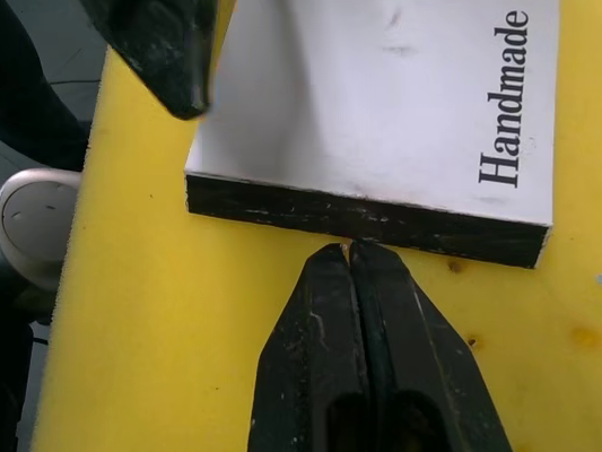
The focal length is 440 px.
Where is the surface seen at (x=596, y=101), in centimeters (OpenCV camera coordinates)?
(7.9, -3.3, 11.4)

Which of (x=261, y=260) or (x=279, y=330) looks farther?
(x=261, y=260)

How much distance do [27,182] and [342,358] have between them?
30.2 cm

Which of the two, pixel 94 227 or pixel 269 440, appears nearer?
pixel 269 440

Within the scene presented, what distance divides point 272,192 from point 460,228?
0.139ft

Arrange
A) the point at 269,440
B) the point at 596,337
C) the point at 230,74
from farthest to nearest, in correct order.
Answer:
the point at 230,74 → the point at 596,337 → the point at 269,440

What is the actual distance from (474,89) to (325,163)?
0.129ft

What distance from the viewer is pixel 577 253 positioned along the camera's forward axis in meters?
0.100

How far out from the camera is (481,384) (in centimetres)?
6.2

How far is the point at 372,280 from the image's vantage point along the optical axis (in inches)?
3.16

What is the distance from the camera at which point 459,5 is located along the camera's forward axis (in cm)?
11.0

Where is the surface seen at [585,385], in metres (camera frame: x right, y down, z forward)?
(0.059, 0.033, 0.090)

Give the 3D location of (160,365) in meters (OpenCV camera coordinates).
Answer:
(-0.032, 0.032, 0.104)

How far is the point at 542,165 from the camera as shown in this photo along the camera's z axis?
0.093 meters

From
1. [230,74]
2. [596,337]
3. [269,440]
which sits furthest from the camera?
[230,74]

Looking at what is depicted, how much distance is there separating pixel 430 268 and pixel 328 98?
1.86 inches

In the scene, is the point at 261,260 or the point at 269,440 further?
the point at 261,260

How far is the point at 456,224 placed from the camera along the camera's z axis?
0.094m

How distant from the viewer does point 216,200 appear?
4.26 inches

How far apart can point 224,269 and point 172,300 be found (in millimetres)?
15

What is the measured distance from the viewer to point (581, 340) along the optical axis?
0.306 ft

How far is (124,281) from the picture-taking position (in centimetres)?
11.3

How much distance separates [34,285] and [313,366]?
28.6 centimetres
